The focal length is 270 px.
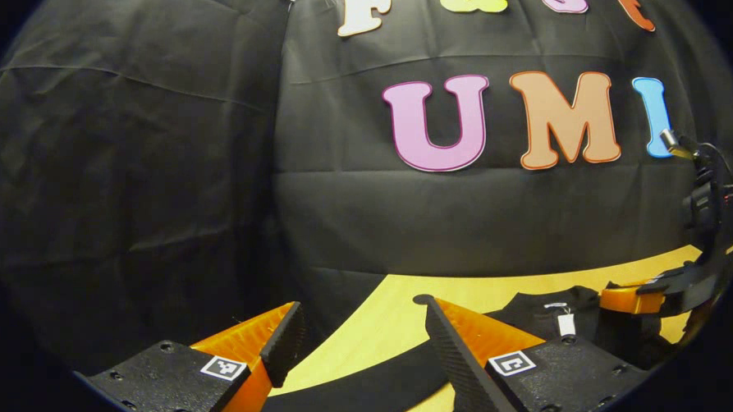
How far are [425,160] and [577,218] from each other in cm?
50.3

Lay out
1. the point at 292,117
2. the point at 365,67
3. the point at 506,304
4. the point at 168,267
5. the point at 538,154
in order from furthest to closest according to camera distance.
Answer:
the point at 292,117
the point at 365,67
the point at 538,154
the point at 506,304
the point at 168,267

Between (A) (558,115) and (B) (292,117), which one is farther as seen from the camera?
(B) (292,117)

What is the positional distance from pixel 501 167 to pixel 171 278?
2.865 feet

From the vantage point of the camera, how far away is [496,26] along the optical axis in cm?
54.6

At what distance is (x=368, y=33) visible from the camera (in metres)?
0.72

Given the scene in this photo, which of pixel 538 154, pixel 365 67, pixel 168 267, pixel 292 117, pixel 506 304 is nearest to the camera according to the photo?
pixel 168 267

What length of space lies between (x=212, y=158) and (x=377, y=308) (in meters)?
0.59

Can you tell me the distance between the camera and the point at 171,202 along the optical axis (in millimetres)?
457

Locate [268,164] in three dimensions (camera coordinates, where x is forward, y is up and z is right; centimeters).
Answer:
(83.6, 15.6, -33.6)

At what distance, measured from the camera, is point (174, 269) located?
1.474ft

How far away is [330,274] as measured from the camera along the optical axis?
34.62 inches

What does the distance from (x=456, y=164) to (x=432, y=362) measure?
55.0 centimetres

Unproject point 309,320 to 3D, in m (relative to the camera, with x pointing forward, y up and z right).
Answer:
(0.966, -0.544, -0.228)

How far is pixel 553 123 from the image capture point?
0.54m

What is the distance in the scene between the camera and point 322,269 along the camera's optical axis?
0.89 meters

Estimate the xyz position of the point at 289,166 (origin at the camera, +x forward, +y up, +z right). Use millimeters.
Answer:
(877, 156, -273)

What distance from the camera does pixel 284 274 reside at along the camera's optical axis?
3.028 ft

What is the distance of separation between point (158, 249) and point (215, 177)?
26.6 cm

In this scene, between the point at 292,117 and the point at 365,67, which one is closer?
the point at 365,67

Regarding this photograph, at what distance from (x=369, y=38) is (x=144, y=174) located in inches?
32.59

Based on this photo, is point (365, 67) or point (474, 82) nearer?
point (474, 82)

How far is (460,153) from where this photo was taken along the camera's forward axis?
66.4cm
